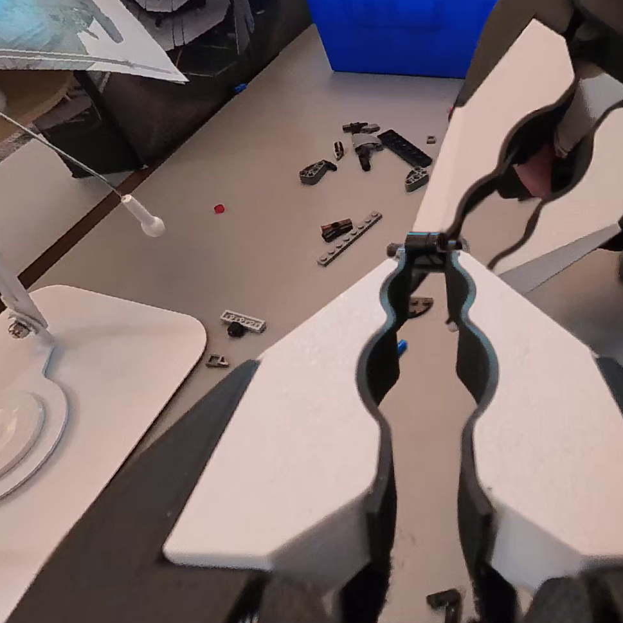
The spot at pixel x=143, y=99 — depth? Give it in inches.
20.0 in.
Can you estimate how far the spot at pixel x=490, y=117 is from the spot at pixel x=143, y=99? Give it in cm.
41.9 cm.
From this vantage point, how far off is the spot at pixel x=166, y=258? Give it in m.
0.434 m.
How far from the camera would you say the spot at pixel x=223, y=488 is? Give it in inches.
3.0 in.
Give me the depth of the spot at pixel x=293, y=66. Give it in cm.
60.5 cm.
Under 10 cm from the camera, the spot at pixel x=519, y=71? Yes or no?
No.
